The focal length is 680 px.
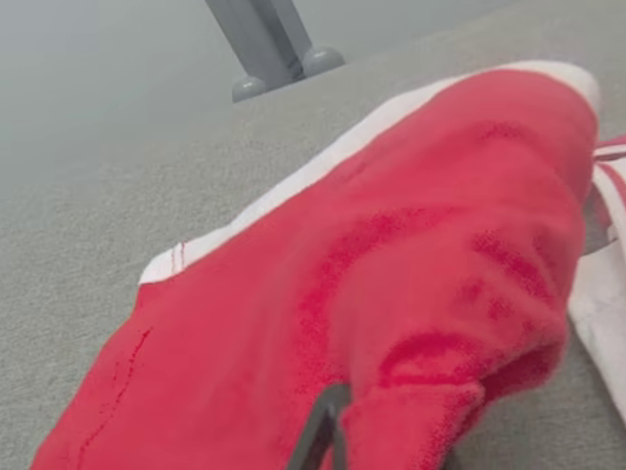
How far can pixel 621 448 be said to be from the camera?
0.168 metres

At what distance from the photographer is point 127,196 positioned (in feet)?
1.192

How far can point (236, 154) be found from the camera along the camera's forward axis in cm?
34.5

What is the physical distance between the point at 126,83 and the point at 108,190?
1.170 feet

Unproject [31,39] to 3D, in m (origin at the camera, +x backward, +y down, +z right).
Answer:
(-0.683, -0.177, -0.259)

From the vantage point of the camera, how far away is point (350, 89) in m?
0.340

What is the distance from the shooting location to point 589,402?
181mm

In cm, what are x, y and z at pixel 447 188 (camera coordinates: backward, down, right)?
(-12.5, -0.8, 2.4)

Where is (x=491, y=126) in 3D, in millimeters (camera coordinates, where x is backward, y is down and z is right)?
(-135, -21, 35)

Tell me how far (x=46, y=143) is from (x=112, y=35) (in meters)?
0.148

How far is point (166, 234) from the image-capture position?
0.315 meters

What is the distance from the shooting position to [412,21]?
650 mm

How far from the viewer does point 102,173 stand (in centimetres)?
40.1

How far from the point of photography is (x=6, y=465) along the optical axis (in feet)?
0.793
